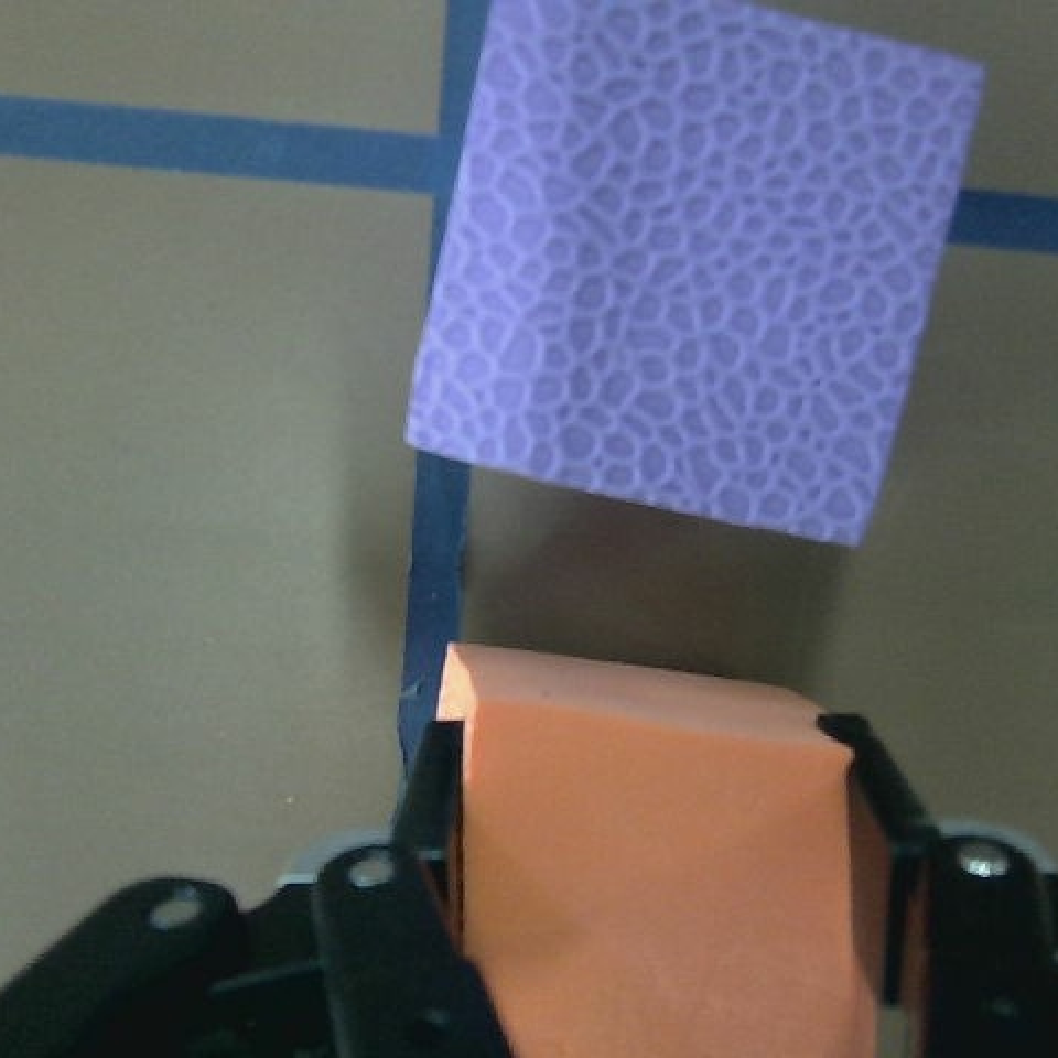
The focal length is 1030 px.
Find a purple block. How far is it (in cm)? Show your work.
Location: (704, 197)
Opposite edges: (455, 200), (926, 305)
Span in the image = sqrt((926 - 455)^2 + (305 - 200)^2) = 483 px
Actual span ≈ 5.8 cm
Distance = focal length * actual span / span in the image = 1030 * 5.8 / 483 = 12.4 cm
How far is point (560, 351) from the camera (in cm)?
12.3
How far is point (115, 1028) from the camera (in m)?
0.091
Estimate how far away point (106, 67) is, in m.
0.174
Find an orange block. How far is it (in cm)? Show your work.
Location: (660, 882)
Opposite edges: (463, 851), (849, 851)
Span in the image = 849 - 463 = 386 px
Actual span ≈ 5.1 cm
Distance = focal length * actual span / span in the image = 1030 * 5.1 / 386 = 13.6 cm
